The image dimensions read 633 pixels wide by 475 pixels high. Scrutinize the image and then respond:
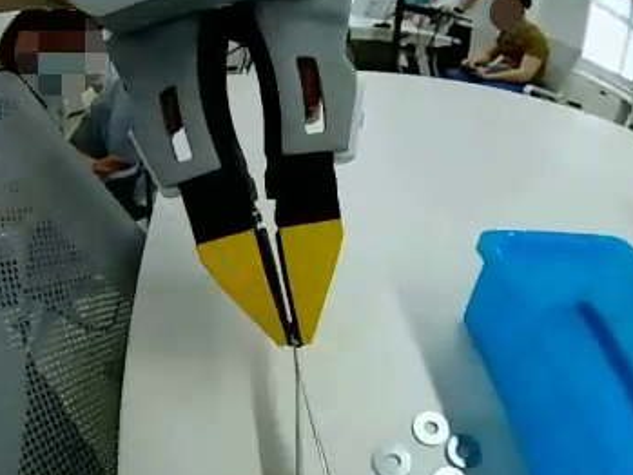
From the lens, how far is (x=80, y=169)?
0.682ft

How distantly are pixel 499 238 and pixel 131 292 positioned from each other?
215 millimetres

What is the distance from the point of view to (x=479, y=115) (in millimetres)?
521

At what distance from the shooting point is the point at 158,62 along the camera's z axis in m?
0.102

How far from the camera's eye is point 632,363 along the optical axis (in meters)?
0.158

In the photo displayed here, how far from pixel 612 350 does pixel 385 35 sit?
6.762 ft

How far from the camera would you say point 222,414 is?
142 millimetres

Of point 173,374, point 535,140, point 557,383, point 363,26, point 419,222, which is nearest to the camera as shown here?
point 557,383

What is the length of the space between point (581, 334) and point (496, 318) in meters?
0.081

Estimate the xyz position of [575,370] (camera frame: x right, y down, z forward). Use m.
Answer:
(0.139, 0.062, 0.161)

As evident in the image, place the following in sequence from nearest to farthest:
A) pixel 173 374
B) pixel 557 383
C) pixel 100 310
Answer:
pixel 557 383
pixel 173 374
pixel 100 310

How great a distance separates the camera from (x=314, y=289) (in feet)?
0.402

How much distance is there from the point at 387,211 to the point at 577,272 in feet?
0.449

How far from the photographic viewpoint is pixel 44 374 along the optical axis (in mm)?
138

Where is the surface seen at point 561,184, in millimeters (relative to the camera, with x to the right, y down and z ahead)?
(264, -73, 358)

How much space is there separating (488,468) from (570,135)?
24.50 inches

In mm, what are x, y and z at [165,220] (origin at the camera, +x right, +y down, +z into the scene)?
(-105, -15, 256)

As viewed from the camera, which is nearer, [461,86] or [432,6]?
[461,86]

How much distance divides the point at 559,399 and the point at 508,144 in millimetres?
398

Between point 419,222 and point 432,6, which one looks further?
point 432,6

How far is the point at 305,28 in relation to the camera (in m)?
0.101

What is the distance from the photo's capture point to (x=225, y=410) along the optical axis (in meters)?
0.144

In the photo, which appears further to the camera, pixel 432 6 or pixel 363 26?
pixel 363 26
